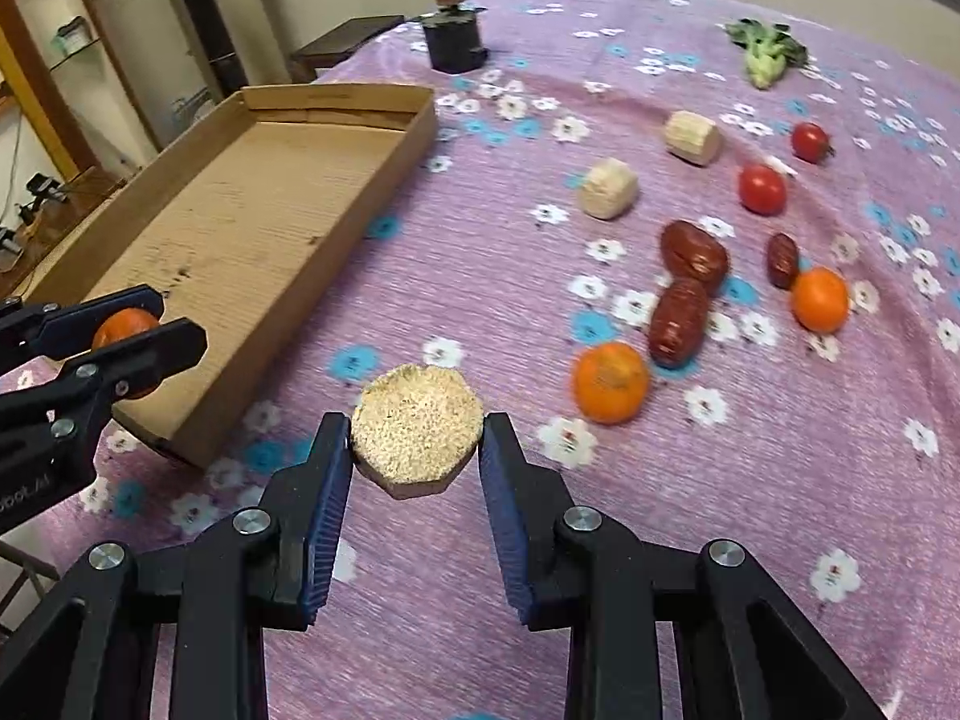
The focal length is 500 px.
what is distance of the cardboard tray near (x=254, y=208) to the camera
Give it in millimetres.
342
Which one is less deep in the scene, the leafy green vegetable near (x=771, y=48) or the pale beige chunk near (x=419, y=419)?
pale beige chunk
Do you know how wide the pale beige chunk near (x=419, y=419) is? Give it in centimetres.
3.0
